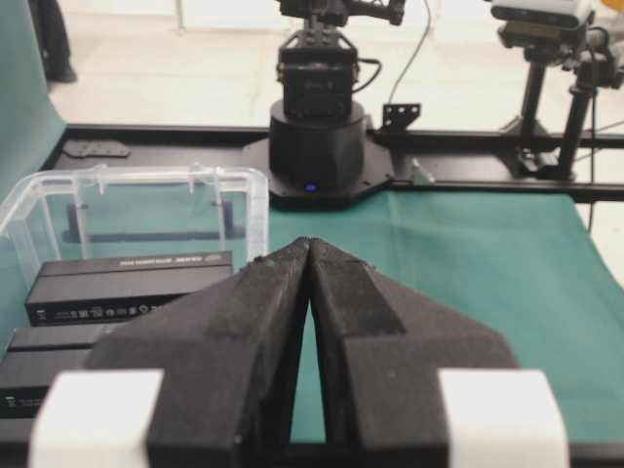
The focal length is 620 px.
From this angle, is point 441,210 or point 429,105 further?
point 429,105

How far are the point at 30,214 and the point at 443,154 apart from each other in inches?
24.59

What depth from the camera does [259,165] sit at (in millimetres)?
846

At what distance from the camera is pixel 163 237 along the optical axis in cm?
54.3

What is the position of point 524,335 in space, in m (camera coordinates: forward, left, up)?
(0.109, -0.039, -0.019)

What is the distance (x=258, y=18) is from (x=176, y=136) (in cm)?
338.6

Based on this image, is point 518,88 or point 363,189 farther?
point 518,88

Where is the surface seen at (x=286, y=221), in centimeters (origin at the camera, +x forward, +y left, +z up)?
(74.9, 1.9, 0.9)

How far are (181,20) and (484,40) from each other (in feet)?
6.66

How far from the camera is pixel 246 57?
3737 mm

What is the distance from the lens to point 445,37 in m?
4.21

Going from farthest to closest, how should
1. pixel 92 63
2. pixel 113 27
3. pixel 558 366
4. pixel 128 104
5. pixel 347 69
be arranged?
pixel 113 27 → pixel 92 63 → pixel 128 104 → pixel 347 69 → pixel 558 366

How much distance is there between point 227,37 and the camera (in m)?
4.07

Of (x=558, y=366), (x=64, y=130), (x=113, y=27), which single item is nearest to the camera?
(x=558, y=366)

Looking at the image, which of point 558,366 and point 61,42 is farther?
point 61,42

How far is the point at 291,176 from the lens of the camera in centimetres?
80.6

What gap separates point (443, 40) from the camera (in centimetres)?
416.6

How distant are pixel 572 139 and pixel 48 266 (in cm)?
71.8

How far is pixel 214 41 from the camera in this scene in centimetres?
399.8

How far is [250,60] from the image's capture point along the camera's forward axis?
368.4 cm

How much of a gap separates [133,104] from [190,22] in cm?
132.1

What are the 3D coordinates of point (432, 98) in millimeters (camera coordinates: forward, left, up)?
(3256, -685, 685)

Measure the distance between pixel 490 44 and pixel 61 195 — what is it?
4.08 m
